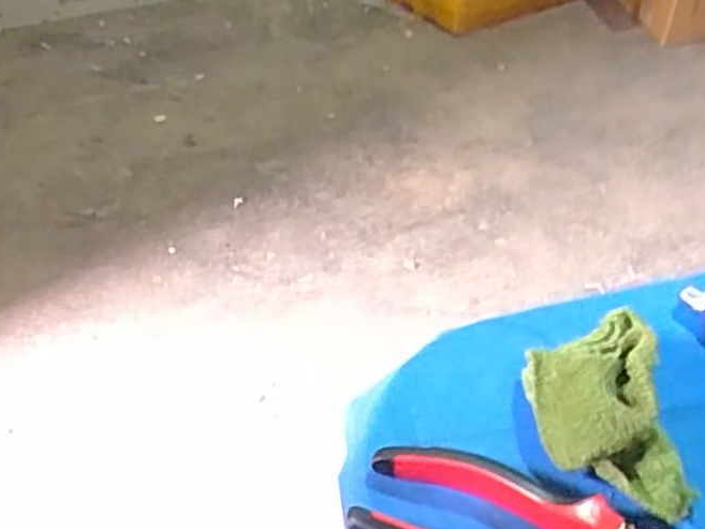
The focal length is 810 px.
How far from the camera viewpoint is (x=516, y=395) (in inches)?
15.84

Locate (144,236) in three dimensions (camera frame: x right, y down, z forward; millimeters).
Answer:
(-380, -51, 1452)

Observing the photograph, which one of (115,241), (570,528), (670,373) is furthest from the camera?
(115,241)

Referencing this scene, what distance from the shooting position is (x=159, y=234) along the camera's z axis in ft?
4.773

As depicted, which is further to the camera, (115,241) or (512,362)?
(115,241)

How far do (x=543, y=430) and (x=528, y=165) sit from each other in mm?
1277

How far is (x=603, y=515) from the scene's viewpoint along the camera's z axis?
1.107ft

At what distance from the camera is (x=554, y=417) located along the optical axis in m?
0.371

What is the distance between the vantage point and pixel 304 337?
135.3cm

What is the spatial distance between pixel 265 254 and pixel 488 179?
457 millimetres

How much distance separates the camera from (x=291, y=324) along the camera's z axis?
1351 mm

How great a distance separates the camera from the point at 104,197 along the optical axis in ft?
5.046

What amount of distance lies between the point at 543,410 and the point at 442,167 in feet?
4.092

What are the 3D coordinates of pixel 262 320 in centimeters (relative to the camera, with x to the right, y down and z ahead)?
(-15.2, 9.4, 134.3)

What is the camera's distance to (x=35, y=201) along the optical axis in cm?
154.2

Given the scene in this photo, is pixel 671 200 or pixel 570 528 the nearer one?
pixel 570 528

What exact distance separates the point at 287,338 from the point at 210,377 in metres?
0.151

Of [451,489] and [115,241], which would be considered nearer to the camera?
[451,489]

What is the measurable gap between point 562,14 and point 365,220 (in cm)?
88.0

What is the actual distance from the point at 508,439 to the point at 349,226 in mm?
1099

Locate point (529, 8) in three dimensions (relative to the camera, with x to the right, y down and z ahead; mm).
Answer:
(415, -604, 2018)

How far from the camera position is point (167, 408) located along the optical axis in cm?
125.6

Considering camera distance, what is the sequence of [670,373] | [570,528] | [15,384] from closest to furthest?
1. [570,528]
2. [670,373]
3. [15,384]
